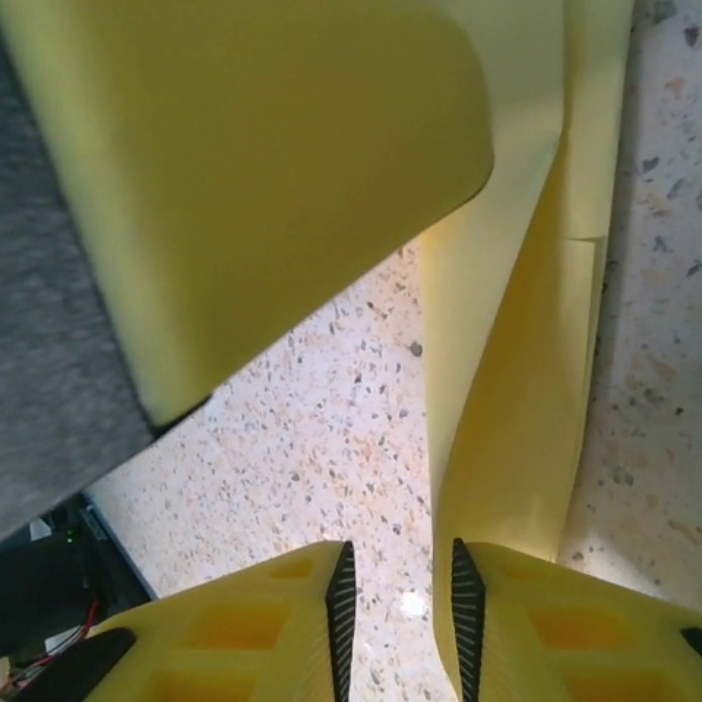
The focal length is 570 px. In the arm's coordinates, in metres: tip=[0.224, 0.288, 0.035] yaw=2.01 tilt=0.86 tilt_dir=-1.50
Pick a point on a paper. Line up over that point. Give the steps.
Paper: at (511, 410)
Where the gripper would land: (495, 523)
Error right in the picture ≈ 0.003 m
Error up in the picture ≈ 0.023 m
Picture right, in the arm's axes = (cos(yaw), sin(yaw)) = (cos(2.01), sin(2.01)) = (-0.425, 0.905)
Picture up, in the arm's axes = (-sin(yaw), cos(yaw)) = (-0.905, -0.425)
Move = error right × picture right + error up × picture up = 0.003 × (-0.425, 0.905) + 0.023 × (-0.905, -0.425) = (-0.022, -0.007) m
Goal = tip + move = (0.224, 0.288) + (-0.022, -0.007) = (0.202, 0.281) m
Length of the move = √((-0.022)² + (-0.007)²) = 0.023 m
Lined up before the move (within 0.02 m)? 0.023 ≥ 0.02, so no
